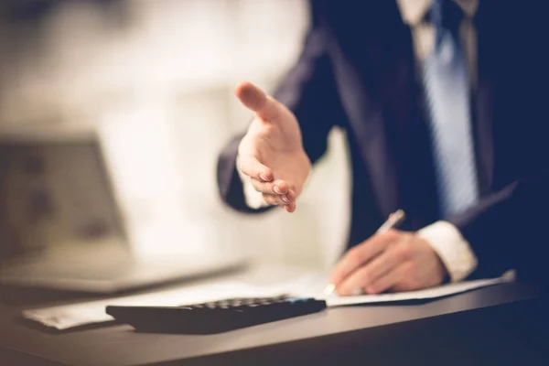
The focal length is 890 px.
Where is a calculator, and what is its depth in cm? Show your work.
Location: (215, 315)
Opposite edges: (107, 313), (325, 306)
Span in the image = √((325 − 107)² + (313 − 306)²) = 218 px
True span ≈ 17.2 cm
Depth = focal length × true span ÷ span in the image = 890 × 17.2 ÷ 218 = 70.2 cm
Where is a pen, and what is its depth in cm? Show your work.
Location: (382, 229)
Opposite edges: (324, 295), (403, 210)
Span in the image = √((403 − 324)² + (295 − 210)²) = 116 px
True span ≈ 11.7 cm
Depth = focal length × true span ÷ span in the image = 890 × 11.7 ÷ 116 = 89.8 cm
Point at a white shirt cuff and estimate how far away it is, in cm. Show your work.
Location: (450, 249)
Opposite edges: (431, 224), (469, 274)
Span in the image = √((469 − 431)² + (274 − 224)²) = 63 px
True span ≈ 6.1 cm
Depth = focal length × true span ÷ span in the image = 890 × 6.1 ÷ 63 = 86.2 cm
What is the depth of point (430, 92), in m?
1.094
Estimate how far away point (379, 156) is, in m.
1.090
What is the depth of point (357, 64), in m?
1.128
